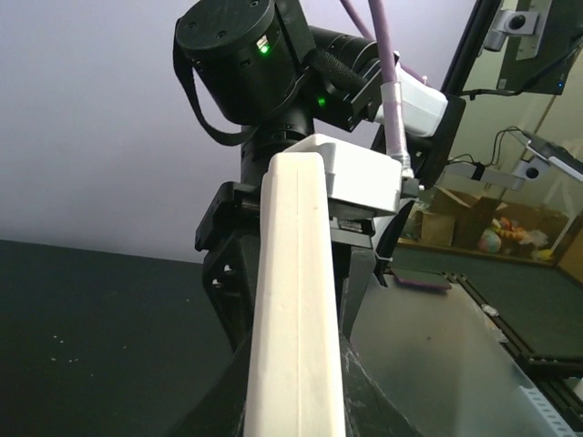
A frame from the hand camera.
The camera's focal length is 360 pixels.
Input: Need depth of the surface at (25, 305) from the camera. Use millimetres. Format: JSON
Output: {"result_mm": 536}
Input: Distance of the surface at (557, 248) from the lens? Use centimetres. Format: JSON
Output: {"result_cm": 293.0}
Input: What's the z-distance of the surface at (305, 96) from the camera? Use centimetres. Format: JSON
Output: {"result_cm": 27.0}
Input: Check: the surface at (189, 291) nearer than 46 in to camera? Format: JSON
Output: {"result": true}
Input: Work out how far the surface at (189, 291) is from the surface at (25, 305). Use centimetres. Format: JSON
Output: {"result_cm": 24.5}
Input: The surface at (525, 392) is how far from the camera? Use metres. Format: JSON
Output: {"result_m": 0.626}
